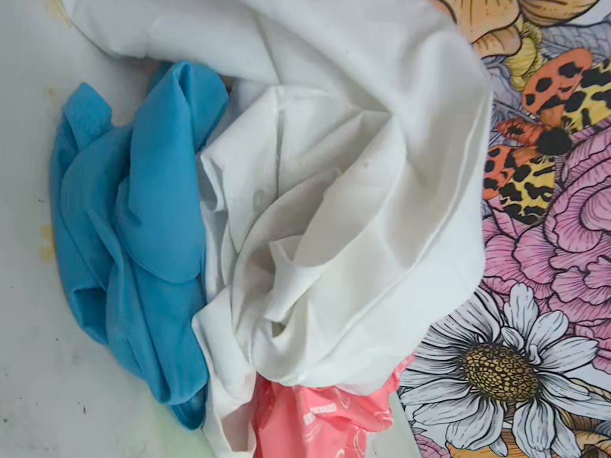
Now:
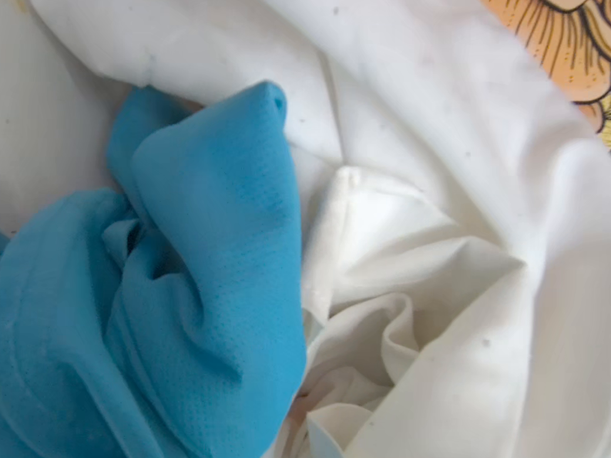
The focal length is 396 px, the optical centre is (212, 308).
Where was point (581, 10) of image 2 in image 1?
out of view
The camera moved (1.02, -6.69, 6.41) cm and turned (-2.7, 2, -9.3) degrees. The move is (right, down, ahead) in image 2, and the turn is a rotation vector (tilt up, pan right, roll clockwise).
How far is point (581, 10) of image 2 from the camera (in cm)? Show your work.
Same point in image 1: out of view, so can't triangulate
Depth ≈ 27.3 cm
